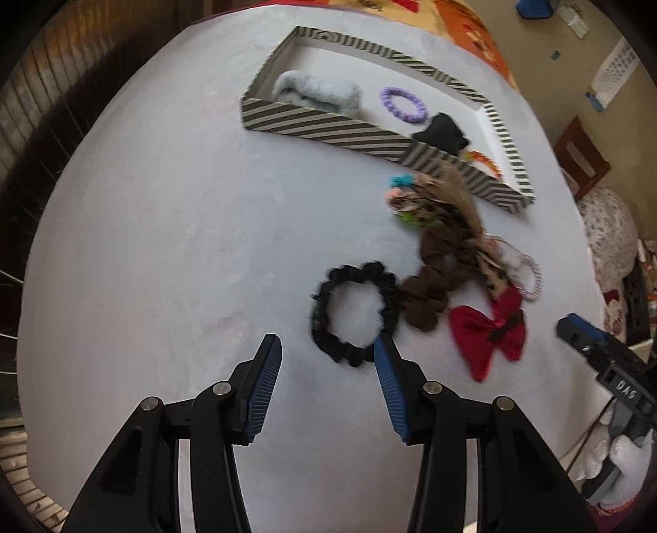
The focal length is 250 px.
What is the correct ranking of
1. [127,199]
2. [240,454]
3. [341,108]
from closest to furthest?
[240,454], [127,199], [341,108]

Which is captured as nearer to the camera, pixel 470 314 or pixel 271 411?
pixel 271 411

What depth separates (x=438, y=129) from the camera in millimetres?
204

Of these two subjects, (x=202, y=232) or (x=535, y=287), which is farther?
(x=535, y=287)

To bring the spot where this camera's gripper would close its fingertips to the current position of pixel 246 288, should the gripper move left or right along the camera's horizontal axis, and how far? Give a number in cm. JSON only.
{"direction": "left", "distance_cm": 5.1}

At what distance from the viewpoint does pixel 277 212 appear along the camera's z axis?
17.4cm

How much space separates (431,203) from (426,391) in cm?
13.1

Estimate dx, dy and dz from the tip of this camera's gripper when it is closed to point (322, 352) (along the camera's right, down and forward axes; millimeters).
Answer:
(-3, 14, 23)

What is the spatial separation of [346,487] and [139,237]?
0.758 feet

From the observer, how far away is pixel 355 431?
0.143 m

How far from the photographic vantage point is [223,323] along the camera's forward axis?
14.5cm

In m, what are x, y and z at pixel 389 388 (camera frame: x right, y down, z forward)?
(0.024, 0.045, 0.090)

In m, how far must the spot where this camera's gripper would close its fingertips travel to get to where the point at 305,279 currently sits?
0.049

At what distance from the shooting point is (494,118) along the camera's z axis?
0.279 metres

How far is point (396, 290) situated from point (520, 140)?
481 millimetres

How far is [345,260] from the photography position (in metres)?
0.176

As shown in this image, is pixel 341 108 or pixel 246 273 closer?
pixel 246 273

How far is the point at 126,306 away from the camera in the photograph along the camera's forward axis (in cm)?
13.0

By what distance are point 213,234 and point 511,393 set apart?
297mm

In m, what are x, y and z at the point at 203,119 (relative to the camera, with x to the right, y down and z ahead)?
(-0.118, -0.147, 0.185)

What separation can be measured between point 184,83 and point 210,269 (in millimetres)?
246

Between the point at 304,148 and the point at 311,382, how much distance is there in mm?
183

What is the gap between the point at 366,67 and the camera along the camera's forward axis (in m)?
0.269

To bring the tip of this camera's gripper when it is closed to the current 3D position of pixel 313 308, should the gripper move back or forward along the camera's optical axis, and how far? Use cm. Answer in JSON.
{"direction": "forward", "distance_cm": 3.0}

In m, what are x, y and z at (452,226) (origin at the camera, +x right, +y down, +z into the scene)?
(0.085, -0.033, 0.155)

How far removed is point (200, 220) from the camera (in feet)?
0.524

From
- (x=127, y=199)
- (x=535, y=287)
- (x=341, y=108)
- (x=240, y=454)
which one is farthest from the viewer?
(x=535, y=287)
